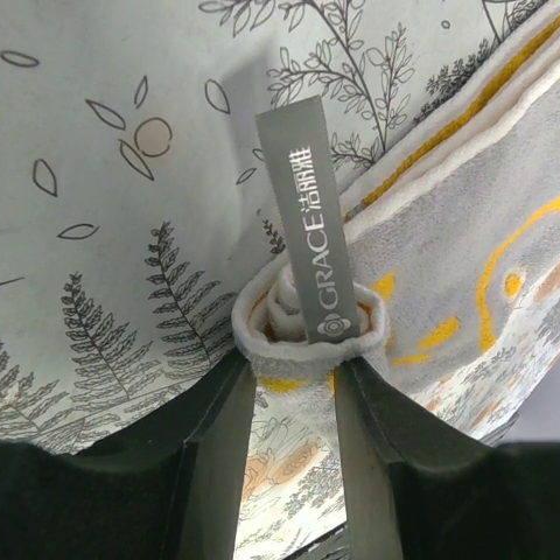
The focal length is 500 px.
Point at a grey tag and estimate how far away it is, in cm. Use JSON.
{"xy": [293, 134], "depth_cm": 10.2}
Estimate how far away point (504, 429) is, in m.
0.778
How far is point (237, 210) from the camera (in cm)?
11.3
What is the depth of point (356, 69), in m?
0.112
